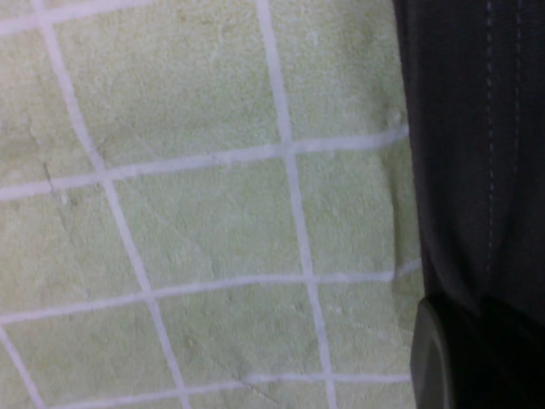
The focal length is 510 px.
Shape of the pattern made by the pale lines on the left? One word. grid
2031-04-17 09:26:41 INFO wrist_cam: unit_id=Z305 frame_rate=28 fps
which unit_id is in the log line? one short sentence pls The unit_id is Z305.
How far is the pale yellow-green tablecloth @ column 150, row 199 from me, looking through this camera? No need to be exact. ~0.13 meters
What is the depth value of the spot @ column 519, row 142? No need to be exact. ~0.12 meters
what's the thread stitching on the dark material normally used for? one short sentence It's normally used to hold layers of fabric together or finish a hem.
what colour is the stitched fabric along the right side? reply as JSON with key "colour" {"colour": "black"}
